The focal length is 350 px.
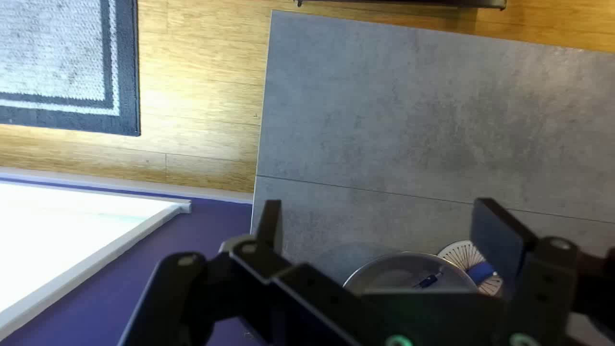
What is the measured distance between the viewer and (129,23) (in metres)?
1.03

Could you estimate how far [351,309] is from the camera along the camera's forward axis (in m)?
0.08

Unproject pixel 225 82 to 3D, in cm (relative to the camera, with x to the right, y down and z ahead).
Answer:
(-25.7, -28.0, 107.1)

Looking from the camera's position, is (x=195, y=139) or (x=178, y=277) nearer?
(x=178, y=277)

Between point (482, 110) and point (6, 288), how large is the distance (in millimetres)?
788

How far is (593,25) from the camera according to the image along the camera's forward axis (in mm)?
989

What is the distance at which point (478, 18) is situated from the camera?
99.9cm

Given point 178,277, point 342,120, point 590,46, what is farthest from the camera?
point 590,46

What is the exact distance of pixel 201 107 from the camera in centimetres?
109.1

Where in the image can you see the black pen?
[426, 280]

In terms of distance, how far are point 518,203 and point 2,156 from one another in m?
1.47

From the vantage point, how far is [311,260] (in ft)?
1.76

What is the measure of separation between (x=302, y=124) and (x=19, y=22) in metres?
1.07

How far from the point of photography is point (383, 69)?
1.565ft

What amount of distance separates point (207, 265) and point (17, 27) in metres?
1.33

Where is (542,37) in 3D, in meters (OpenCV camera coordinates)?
(0.662, -0.391, 1.005)

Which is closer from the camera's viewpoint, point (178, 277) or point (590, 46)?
point (178, 277)

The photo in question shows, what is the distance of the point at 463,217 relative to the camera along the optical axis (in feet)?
1.69
